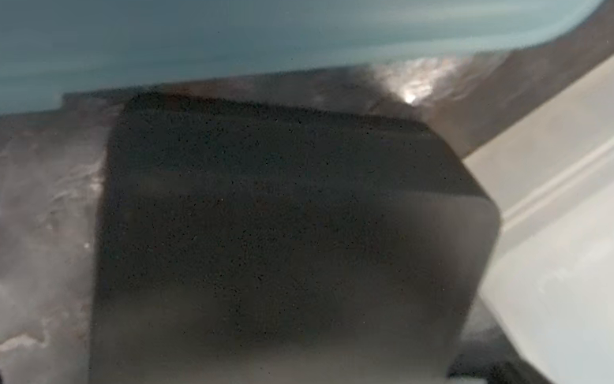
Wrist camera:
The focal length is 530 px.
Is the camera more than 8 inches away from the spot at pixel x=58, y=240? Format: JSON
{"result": false}
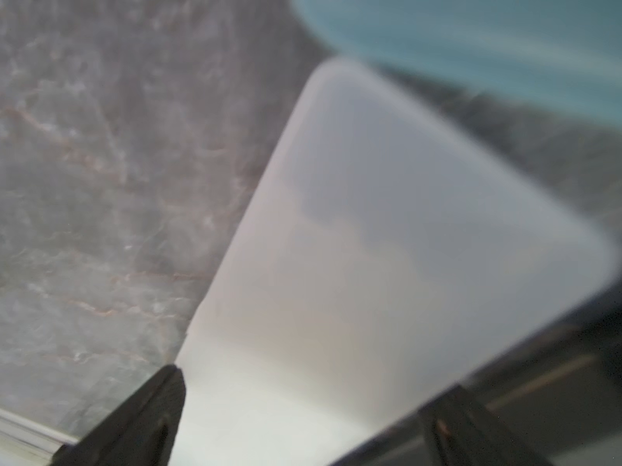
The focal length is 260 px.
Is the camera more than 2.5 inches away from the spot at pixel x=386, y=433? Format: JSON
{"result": true}
